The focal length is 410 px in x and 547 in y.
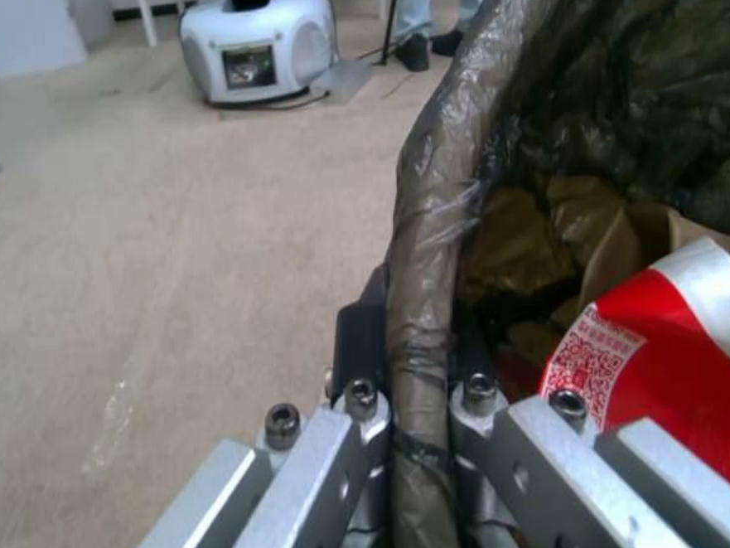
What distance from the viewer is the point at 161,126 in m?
1.249

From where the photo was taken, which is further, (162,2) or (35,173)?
(162,2)

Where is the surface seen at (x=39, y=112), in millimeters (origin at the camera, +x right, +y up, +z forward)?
(-1141, 425, 1399)

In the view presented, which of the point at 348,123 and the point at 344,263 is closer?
the point at 344,263

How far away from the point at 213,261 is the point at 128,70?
1234 millimetres

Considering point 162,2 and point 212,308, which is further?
point 162,2

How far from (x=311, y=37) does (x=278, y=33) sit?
110 millimetres

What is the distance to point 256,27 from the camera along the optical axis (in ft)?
4.056

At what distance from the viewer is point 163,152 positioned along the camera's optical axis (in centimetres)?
112.5

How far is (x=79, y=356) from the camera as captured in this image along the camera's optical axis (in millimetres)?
651

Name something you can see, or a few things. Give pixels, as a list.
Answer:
- dark bag (429, 252)

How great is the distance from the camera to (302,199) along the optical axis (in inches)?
36.11

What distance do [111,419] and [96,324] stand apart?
0.190 meters

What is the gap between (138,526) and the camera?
1.535 ft

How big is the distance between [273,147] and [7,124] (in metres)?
0.992

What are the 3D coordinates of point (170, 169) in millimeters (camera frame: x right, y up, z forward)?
(-514, 206, 1063)

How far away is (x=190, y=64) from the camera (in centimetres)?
132.0

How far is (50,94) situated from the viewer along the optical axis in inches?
59.75
